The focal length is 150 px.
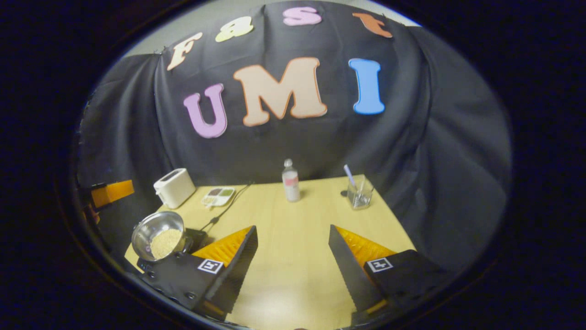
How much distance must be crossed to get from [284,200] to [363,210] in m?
0.33

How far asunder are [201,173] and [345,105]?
2.888 feet

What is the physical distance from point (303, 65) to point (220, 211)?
823mm

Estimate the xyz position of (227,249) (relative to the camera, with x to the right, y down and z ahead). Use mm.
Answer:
(-52, 72, 90)

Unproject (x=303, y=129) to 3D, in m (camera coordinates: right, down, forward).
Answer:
(0.044, -0.203, 0.651)

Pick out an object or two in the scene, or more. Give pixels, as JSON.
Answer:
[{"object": "clear cup", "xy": [359, 195]}, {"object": "pot", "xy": [158, 234]}]

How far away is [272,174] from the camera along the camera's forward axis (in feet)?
2.54

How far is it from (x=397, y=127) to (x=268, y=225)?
0.78 m

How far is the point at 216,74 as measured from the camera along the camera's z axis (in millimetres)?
490

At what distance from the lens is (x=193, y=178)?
77.2cm

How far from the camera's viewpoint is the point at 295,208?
22.12 inches

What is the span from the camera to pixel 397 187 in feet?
2.46

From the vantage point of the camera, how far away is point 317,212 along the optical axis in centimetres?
52.5

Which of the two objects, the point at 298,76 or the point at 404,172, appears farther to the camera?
the point at 404,172

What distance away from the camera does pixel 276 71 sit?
515 millimetres

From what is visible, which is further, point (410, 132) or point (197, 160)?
point (197, 160)

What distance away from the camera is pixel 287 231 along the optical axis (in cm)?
45.4
